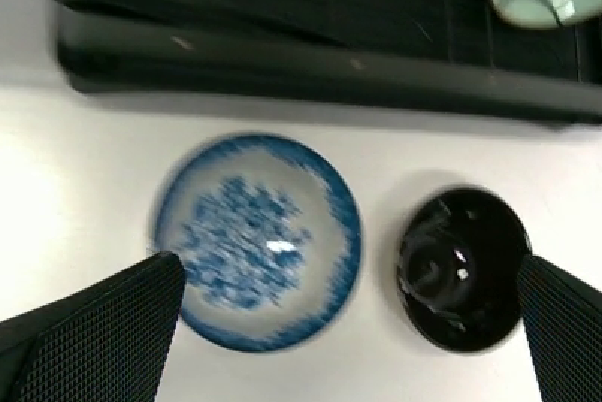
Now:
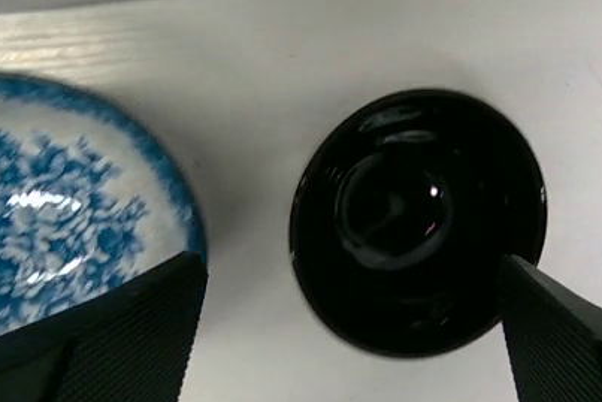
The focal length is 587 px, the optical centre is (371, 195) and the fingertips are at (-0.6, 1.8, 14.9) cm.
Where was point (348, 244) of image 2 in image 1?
[405, 287]
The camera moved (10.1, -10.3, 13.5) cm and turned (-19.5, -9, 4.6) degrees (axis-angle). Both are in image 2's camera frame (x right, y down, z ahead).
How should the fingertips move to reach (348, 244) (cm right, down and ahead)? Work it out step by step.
Match in image 1: (405, 287)
Lens distortion: small
Corrected for the turn = (405, 287) rotated by (19.5, 9, -4.6) degrees = (500, 78)
Disparity in y = 78 - 244 = -166 px
Pixels from centre = 78 - 195 = -117 px
Depth = (focal length * move down - pixels from centre * move ahead) / disparity = (587 * (-10.3) - (-117) * 13.5) / (-166) = (-6046.1 - (-1579.5)) / (-166) = -4466.6 / (-166) = 26.9 cm
Right of the camera = (x - centre x) * depth / focal length = (348 - 371) * 26.9 / 587 = -1.1 cm
Down from the camera = (y - centre y) * depth / focal length = (244 - 195) * 26.9 / 587 = 2.2 cm
Offset = (right, down, depth) - fingertips = (-1.1, 2.2, 26.9) - (-0.6, 1.8, 14.9) = (-0.5, 0.4, 12.0) cm
Between the fingers? no
